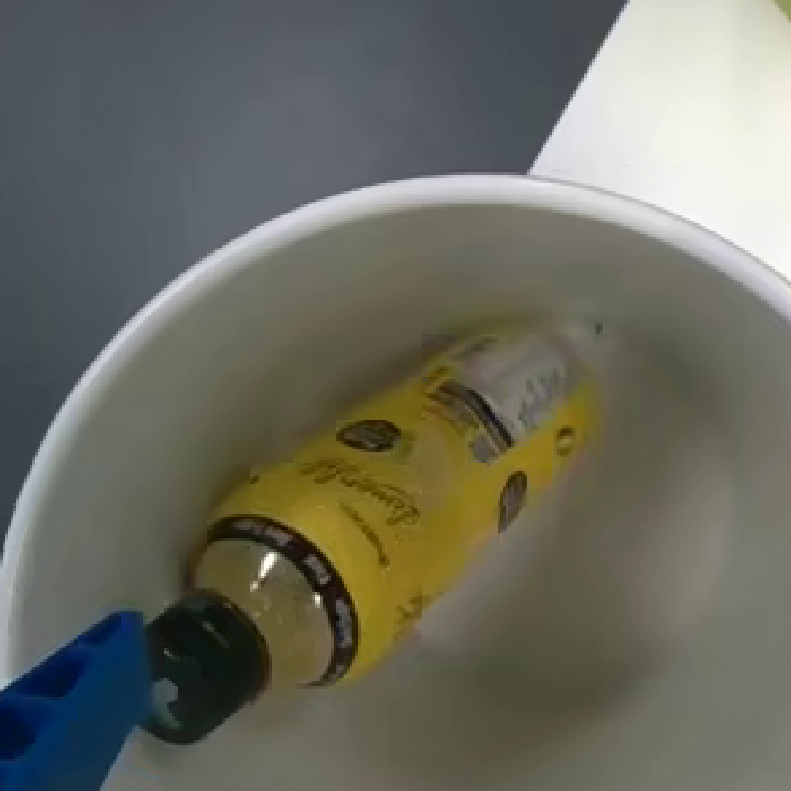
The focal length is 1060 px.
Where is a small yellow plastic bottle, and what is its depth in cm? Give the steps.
Location: (404, 509)
Edge pixels: (311, 437), (427, 609)
Apparent size = sqrt((427 - 311)^2 + (609 - 437)^2) = 207 px
Physical size: about 6.0 cm
Depth = focal length * physical size / apparent size = 1060 * 6.0 / 207 = 30.7 cm
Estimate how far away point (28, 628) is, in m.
0.227
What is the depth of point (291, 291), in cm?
24.9
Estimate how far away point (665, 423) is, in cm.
42.4
